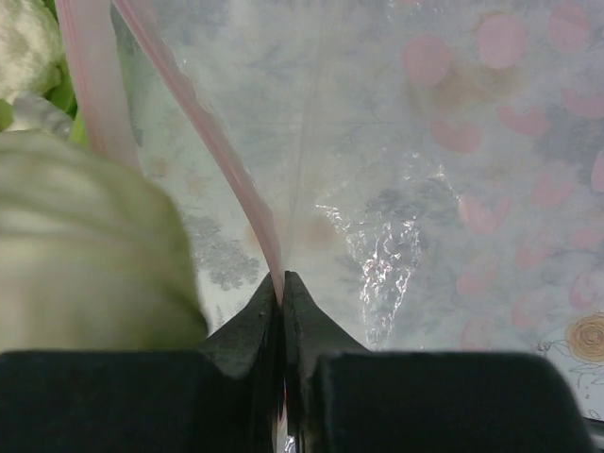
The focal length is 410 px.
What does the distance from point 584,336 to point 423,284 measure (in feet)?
0.399

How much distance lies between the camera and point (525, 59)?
295 millimetres

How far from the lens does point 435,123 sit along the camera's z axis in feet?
1.023

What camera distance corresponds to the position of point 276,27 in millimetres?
325

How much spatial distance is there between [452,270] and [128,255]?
285mm

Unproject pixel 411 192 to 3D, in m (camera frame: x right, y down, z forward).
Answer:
(0.084, -0.026, 0.321)

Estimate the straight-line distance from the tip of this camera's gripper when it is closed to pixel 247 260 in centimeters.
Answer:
21.0

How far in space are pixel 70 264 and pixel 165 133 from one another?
30.5 centimetres

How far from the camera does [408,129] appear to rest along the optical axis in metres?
0.316

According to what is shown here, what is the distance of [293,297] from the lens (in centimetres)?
11.5

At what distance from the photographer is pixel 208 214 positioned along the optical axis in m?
0.356

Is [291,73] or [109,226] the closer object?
[109,226]

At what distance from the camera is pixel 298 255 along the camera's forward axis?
1.131 feet

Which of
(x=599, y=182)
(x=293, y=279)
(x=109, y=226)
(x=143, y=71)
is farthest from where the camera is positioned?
(x=143, y=71)

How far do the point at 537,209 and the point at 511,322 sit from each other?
0.290 feet

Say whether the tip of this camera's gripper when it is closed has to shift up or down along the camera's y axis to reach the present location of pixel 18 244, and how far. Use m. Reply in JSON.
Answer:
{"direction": "up", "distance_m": 0.017}

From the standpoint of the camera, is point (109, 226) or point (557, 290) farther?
point (557, 290)

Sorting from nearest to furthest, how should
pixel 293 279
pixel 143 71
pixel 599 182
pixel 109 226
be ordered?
pixel 109 226, pixel 293 279, pixel 599 182, pixel 143 71

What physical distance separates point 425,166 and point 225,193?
6.50 inches

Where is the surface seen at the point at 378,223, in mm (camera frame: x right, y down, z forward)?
(61, -3, 329)

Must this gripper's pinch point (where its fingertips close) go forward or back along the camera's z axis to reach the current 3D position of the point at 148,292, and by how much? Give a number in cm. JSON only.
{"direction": "back", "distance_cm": 6.5}

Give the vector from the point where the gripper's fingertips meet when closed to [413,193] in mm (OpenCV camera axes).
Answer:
(94, -45, 172)

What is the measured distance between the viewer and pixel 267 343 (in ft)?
0.273

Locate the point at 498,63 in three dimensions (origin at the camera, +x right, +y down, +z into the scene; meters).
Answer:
(0.141, -0.117, 0.299)

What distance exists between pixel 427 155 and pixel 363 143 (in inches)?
1.92

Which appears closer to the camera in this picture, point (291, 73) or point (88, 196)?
point (88, 196)

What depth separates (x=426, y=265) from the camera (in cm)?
32.6
